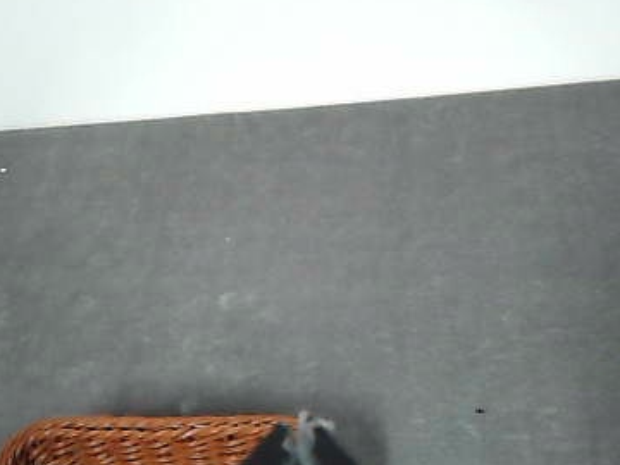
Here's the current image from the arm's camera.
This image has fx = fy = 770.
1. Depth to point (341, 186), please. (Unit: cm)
59.5 cm.
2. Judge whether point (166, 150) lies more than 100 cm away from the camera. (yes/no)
No.
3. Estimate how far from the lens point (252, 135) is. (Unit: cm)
64.3 cm.
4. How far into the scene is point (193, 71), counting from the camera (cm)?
62.9 cm.
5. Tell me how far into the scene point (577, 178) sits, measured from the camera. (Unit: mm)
571 mm.
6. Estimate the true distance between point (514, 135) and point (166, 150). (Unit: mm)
278 mm.
